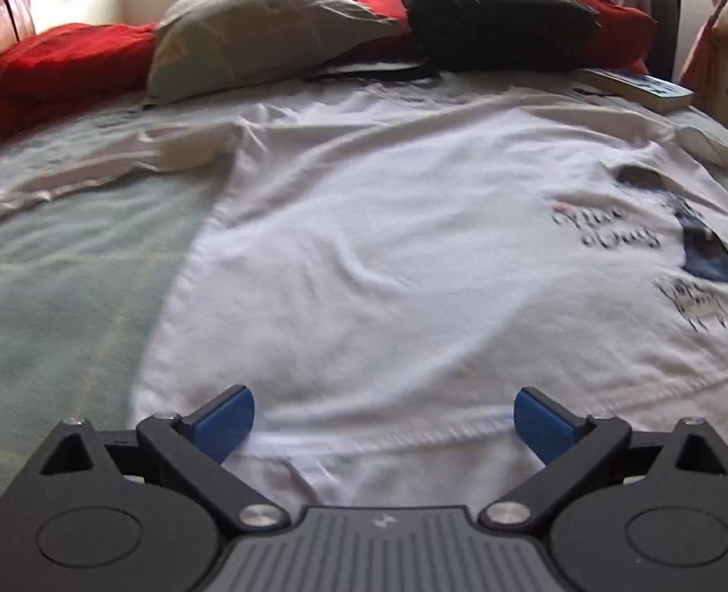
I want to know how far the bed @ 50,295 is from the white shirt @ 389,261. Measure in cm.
21.2 centimetres.
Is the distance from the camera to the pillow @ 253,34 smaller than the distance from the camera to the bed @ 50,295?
Nope.
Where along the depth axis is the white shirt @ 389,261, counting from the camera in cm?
22.3 centimetres.
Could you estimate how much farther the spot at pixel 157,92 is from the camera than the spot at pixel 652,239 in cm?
34.6 centimetres.
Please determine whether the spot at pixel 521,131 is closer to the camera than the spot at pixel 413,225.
Nope.
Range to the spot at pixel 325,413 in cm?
15.5 centimetres.
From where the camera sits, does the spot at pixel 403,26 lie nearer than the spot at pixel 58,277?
Nope.
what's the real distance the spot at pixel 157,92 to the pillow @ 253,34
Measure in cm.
18.5 centimetres.
